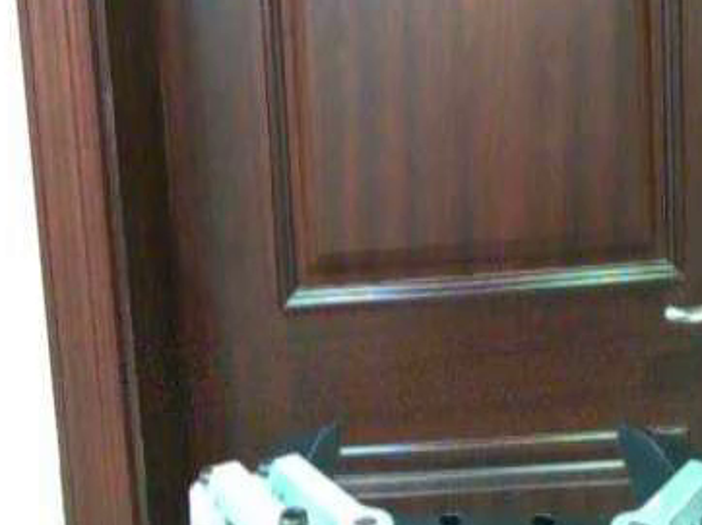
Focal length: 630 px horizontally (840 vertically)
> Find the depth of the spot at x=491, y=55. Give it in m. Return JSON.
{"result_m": 0.656}
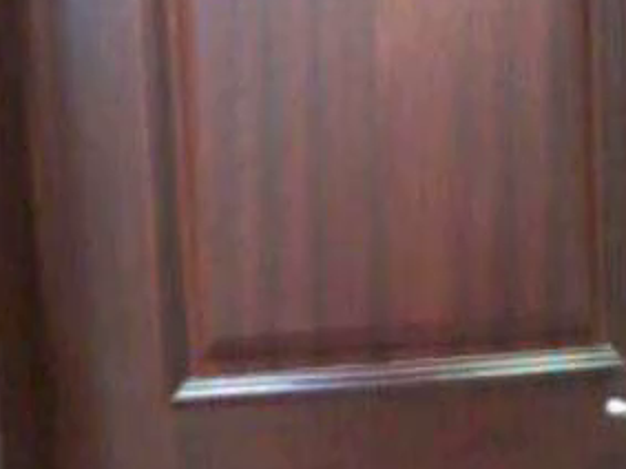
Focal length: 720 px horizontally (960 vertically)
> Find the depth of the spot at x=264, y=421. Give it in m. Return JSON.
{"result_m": 0.688}
